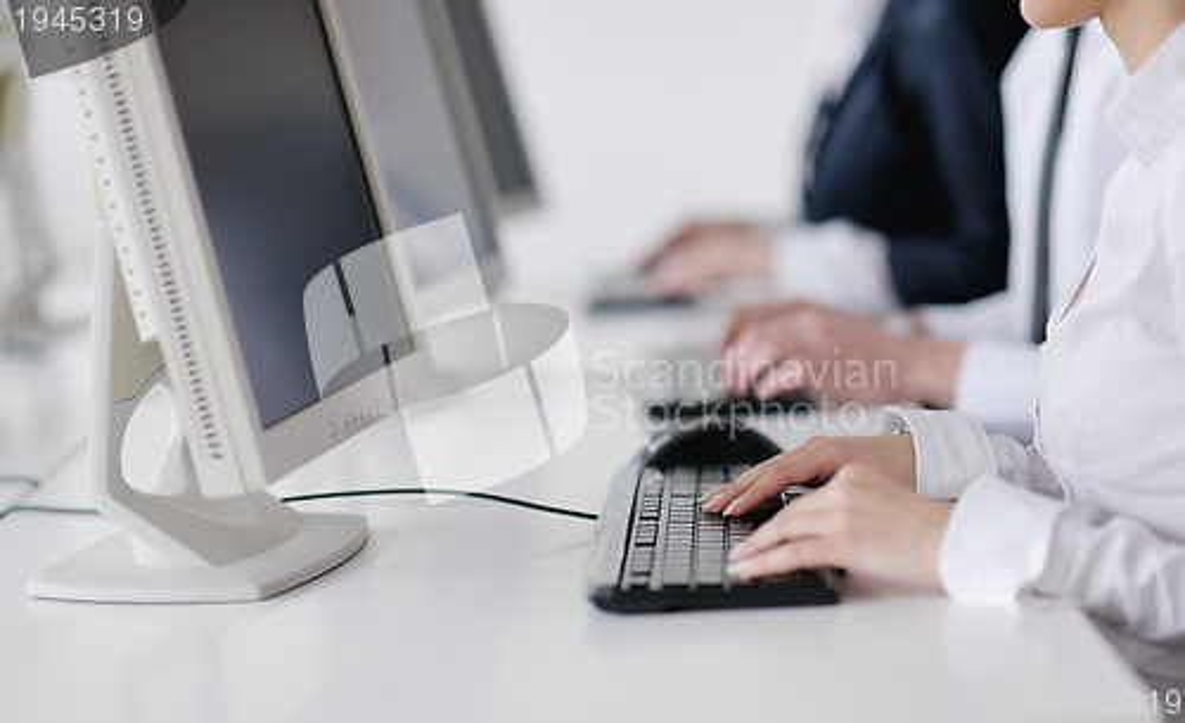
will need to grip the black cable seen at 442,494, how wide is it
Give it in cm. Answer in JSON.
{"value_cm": 0.4}
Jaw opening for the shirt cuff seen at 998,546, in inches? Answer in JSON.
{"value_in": 2.7}
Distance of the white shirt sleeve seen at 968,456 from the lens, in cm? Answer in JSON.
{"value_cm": 108.2}
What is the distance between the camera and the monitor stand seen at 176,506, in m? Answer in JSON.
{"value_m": 1.040}
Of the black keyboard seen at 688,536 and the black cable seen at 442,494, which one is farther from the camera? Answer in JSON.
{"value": "black cable"}
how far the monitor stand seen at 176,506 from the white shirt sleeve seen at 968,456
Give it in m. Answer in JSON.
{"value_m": 0.542}
